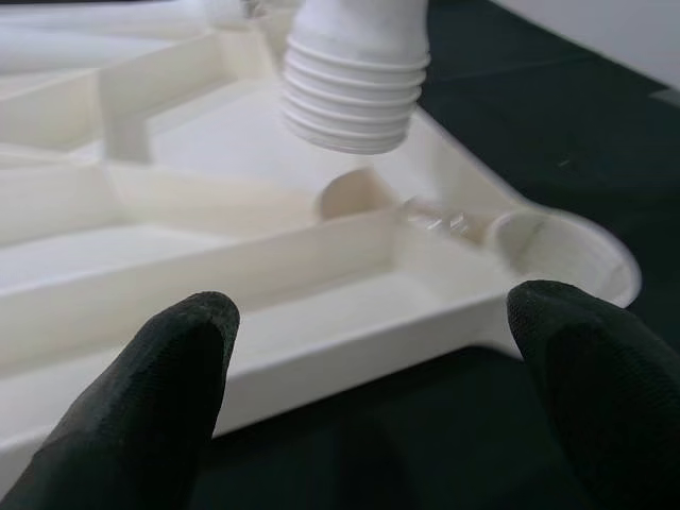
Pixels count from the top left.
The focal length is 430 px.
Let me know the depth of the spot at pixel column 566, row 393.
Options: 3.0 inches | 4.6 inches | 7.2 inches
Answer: 3.0 inches
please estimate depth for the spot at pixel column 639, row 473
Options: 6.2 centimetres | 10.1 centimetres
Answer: 6.2 centimetres
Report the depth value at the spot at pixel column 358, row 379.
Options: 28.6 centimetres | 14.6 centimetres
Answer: 14.6 centimetres
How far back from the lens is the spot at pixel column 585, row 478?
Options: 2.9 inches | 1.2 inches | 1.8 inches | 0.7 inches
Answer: 2.9 inches
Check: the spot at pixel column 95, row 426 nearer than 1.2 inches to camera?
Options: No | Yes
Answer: No
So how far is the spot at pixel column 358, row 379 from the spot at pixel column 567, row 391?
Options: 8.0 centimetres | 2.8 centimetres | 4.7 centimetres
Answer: 8.0 centimetres
